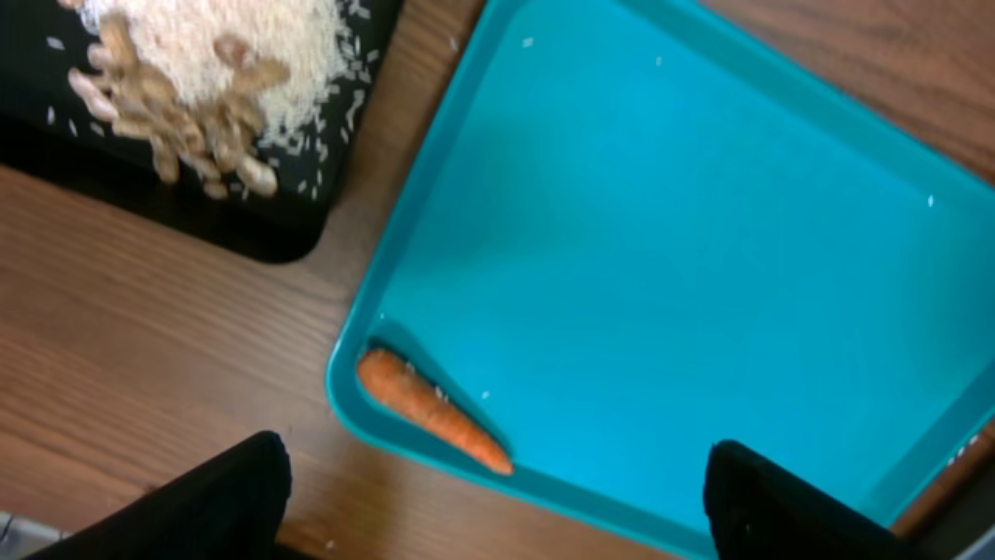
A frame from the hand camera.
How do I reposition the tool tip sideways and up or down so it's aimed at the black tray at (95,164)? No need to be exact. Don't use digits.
left two hundred seven millimetres, up thirteen millimetres
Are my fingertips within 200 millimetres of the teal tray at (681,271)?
nope
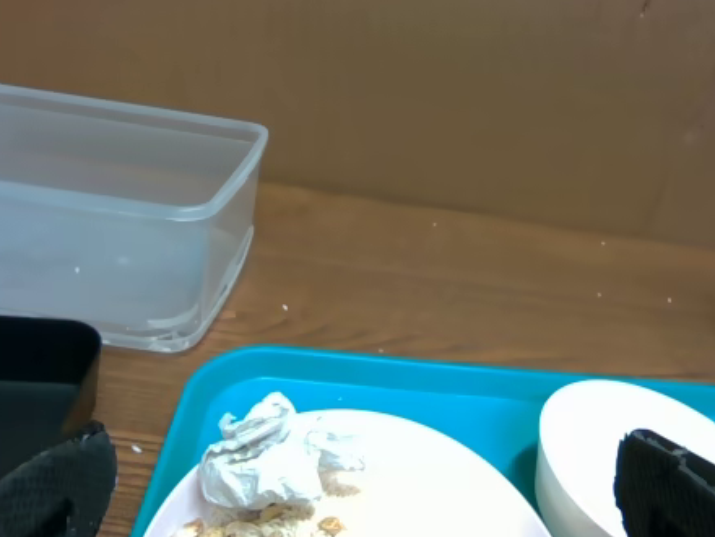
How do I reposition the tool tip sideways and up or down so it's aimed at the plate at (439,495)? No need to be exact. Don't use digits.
right thirty-eight millimetres, down one hundred fifty-eight millimetres
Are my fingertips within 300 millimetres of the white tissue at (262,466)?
yep
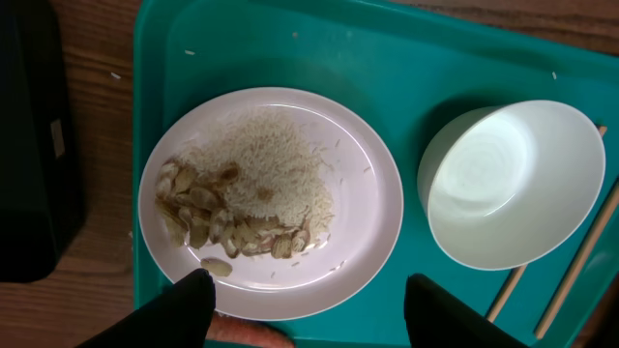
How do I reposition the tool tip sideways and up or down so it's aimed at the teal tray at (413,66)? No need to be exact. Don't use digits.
right seventy-one millimetres, up forty-five millimetres
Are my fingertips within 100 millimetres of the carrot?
nope
